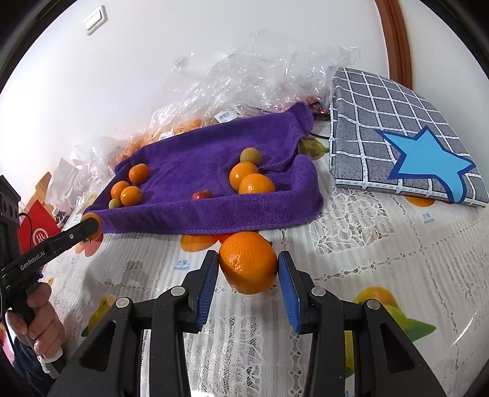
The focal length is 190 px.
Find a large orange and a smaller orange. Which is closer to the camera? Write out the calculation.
Large orange: at (247, 256), depth ≈ 10.9 cm
Smaller orange: at (131, 196), depth ≈ 24.3 cm
Depths: 10.9 < 24.3
Closer: large orange
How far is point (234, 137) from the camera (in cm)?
31.5
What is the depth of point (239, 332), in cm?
11.2
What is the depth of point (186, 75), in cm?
35.7
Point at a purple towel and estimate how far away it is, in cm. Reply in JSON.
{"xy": [196, 160], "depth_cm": 30.2}
